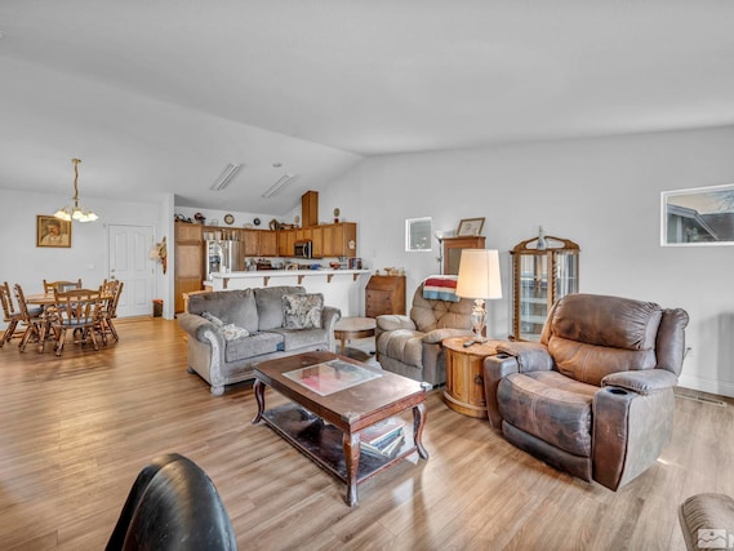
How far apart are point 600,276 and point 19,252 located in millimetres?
9229

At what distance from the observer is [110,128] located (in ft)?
15.2

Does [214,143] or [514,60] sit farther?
[214,143]

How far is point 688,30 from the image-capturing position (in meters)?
1.99

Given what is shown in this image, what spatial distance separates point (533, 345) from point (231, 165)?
5.60m

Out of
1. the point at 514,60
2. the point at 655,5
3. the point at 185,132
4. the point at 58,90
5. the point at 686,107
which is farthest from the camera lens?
the point at 185,132

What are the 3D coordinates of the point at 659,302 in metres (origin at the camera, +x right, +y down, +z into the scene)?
(3.00, 0.28, 3.71)

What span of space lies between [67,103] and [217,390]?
3.65 metres

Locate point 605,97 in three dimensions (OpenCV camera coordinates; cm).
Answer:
(191, -142, 289)

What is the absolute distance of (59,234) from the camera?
22.3 ft

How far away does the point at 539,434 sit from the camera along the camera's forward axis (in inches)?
89.3

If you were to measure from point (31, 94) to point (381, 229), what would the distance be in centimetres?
475

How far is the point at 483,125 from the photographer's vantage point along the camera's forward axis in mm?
3878

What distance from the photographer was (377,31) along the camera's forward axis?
231 cm

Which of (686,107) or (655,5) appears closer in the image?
(655,5)

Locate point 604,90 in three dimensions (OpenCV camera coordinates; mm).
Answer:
(1829, -1422, 2784)

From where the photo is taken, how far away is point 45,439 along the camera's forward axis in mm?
2594

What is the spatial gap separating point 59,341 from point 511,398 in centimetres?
557

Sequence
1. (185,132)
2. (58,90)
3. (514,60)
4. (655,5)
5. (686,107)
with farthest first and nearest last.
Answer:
(185,132) → (58,90) → (686,107) → (514,60) → (655,5)

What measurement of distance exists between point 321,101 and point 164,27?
1504mm

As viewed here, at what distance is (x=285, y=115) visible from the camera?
410cm

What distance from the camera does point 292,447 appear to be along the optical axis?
252 cm

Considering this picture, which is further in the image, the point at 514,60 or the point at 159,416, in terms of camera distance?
the point at 159,416
